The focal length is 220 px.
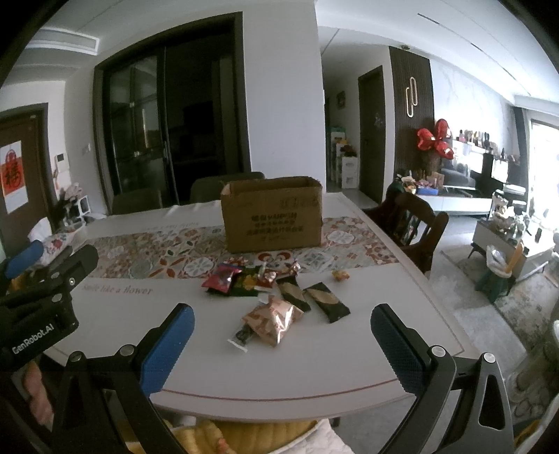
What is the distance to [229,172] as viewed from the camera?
1.754m

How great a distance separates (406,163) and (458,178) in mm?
1021

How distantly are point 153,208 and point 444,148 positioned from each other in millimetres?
2985

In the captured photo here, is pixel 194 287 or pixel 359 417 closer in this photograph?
pixel 359 417

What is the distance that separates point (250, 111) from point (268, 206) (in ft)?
4.325

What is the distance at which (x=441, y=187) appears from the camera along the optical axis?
2.215 m

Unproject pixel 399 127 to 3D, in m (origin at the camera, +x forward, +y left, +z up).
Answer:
(2.142, -1.454, 1.417)

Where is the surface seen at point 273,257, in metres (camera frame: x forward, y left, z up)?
(0.507, 0.022, -0.040)

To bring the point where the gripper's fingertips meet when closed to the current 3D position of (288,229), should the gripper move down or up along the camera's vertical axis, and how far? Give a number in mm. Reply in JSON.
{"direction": "up", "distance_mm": 62}

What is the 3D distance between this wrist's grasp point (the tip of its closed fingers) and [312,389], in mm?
179

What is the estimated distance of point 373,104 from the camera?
2.614m

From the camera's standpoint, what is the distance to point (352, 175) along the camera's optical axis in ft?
11.906

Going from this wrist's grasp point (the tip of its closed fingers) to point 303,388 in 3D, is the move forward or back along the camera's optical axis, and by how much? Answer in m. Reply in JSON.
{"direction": "forward", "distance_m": 0.093}

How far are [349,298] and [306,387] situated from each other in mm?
186

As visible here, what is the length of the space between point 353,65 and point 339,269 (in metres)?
3.723

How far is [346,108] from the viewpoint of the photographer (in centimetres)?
357.0

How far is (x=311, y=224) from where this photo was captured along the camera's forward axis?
0.504 m

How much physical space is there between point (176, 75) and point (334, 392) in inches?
86.41

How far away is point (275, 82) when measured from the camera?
1312mm

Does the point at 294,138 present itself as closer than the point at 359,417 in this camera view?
No

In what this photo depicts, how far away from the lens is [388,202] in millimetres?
830

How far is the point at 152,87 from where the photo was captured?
129.9cm

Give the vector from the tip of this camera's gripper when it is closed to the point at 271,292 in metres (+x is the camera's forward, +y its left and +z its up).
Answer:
(0.265, 0.023, -0.061)

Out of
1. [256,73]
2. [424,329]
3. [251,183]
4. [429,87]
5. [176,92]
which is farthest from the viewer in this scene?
[429,87]

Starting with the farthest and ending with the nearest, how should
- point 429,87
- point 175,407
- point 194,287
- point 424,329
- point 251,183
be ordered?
point 429,87 > point 251,183 > point 194,287 > point 424,329 > point 175,407

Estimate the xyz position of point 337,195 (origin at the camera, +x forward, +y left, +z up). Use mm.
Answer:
(921, -242, 200)
